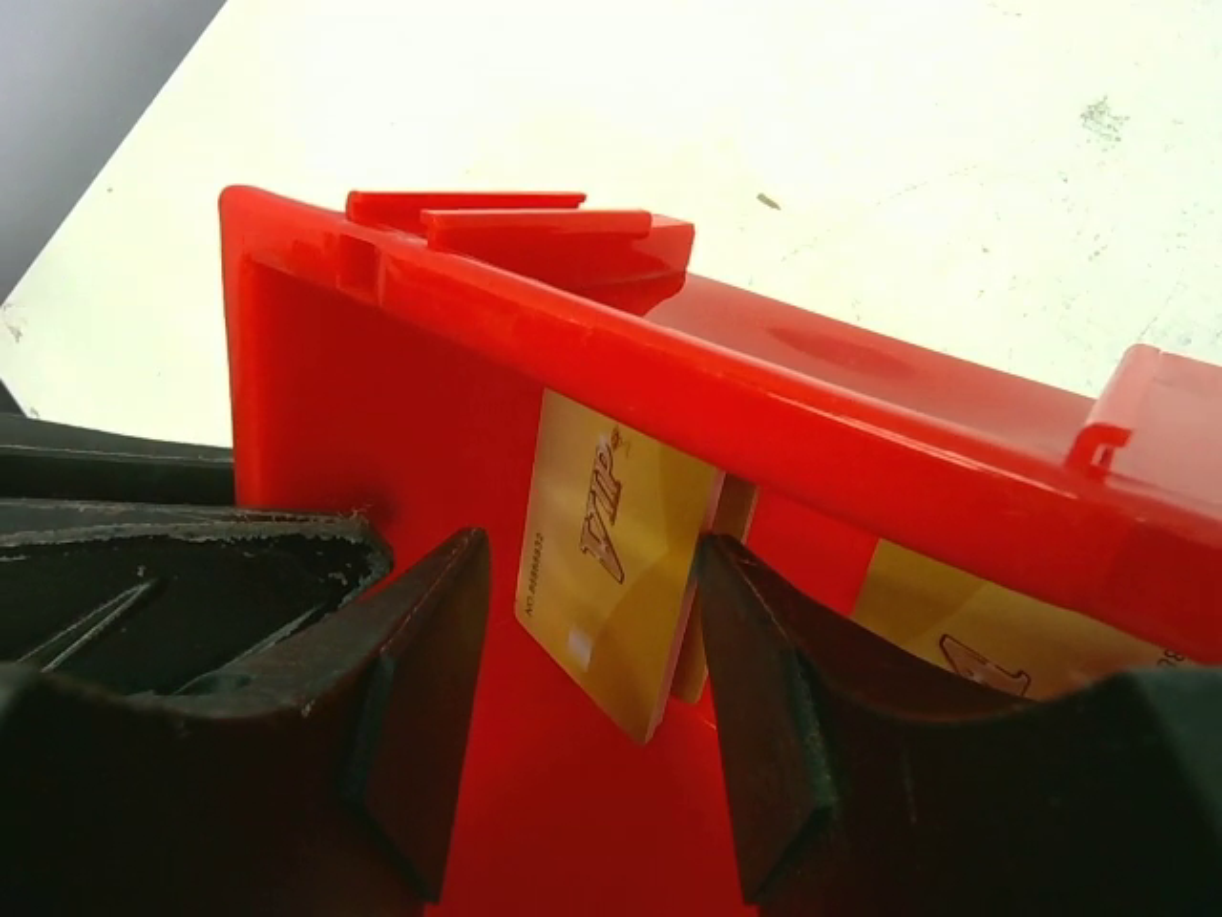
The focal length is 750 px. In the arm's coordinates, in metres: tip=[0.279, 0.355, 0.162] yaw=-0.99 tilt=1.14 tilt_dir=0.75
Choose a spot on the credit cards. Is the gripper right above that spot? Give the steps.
Credit cards: at (611, 545)
Where the gripper would land: (600, 552)
Error right in the image ≈ 0.002 m
Error up in the image ≈ 0.001 m
Image right, in the arm's axes = (cos(yaw), sin(yaw)) = (cos(-0.99), sin(-0.99)) = (0.549, -0.836)
Image up, in the arm's axes = (-sin(yaw), cos(yaw)) = (0.836, 0.549)
Move = error right × image right + error up × image up = 0.002 × (0.549, -0.836) + 0.001 × (0.836, 0.549) = (0.002, -0.001) m
New position = tip + move = (0.279, 0.355) + (0.002, -0.001) = (0.281, 0.354) m
Length of the move = √(0.002² + (-0.001)²) = 0.002 m
Lined up (within 0.02 m)? 0.002 < 0.02, so yes
